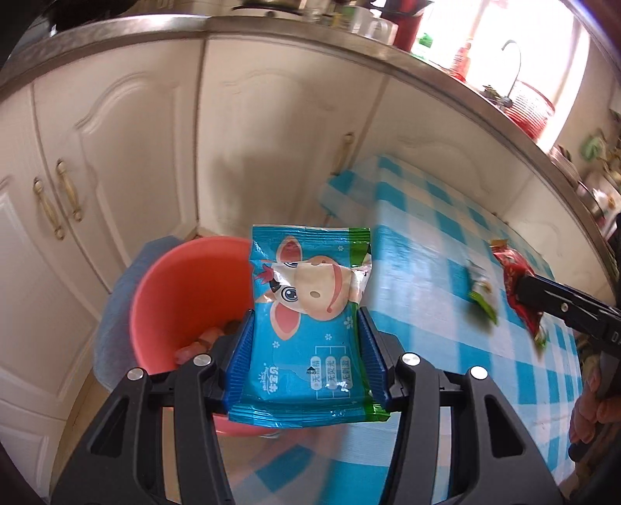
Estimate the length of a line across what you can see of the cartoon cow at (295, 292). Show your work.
True size ≈ 4.7 cm
Edge pixels: (261, 273), (337, 316)
Size in the image = √((337 − 261)² + (316 − 273)²) = 87 px
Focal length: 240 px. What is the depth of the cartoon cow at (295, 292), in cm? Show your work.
Distance from the camera = focal length × true size ÷ size in the image = 240 × 4.7 ÷ 87 = 13.0 cm
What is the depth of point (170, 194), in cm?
57.1
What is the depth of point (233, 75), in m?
0.412
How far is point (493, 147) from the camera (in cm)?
35.4
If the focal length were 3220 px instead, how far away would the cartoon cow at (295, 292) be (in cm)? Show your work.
Distance from the camera = focal length × true size ÷ size in the image = 3220 × 4.7 ÷ 87 = 174.0 cm
